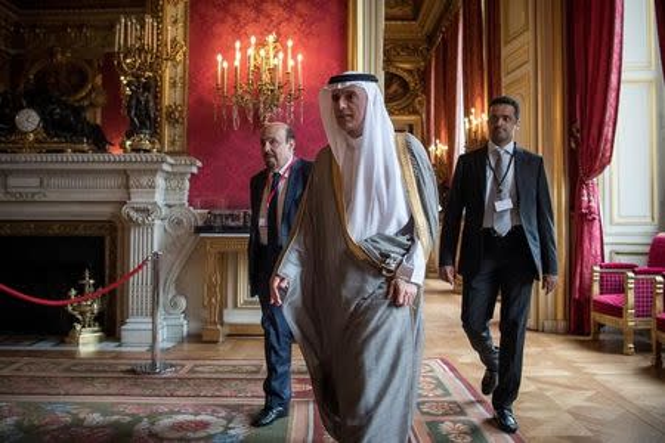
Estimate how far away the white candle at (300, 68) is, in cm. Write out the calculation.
Edges: (299, 53), (300, 88)
Physical span ≈ 32.2 cm
Span in pixels = √((300 - 299)² + (88 - 53)²) = 35 px
Focal length ≈ 600 px
Distance from the camera = focal length · physical span / span in pixels = 600 · 32.2 / 35 = 552.0 cm
